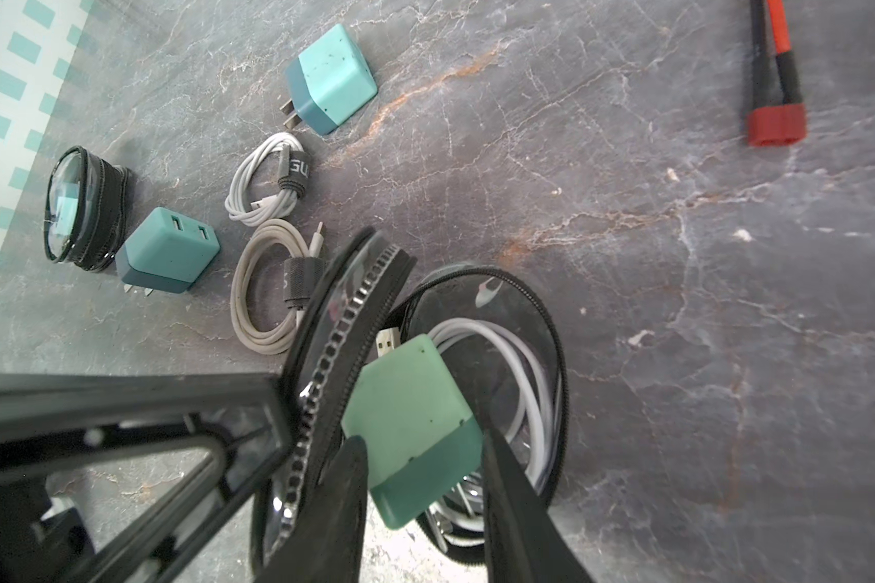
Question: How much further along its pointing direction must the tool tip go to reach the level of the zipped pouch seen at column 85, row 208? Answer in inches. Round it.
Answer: 8 inches

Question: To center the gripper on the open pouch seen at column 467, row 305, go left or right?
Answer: Right

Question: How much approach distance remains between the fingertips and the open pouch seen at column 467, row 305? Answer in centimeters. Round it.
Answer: 7 centimeters

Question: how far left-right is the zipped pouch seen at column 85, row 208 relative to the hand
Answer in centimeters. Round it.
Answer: Left 28 centimeters

